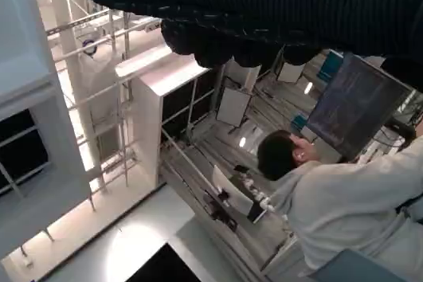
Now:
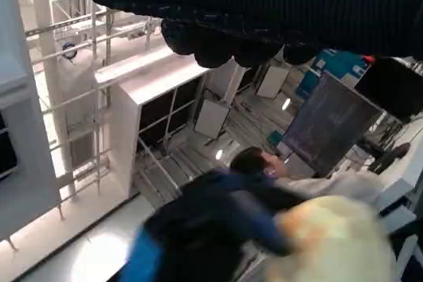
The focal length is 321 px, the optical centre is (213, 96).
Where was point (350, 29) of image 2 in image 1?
on the gripper
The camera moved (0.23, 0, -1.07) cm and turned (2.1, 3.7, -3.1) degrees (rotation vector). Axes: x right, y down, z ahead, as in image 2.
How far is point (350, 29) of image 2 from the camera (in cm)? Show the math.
In image 1: it moves with the camera, so can't triangulate
Depth ≈ 5.9 cm
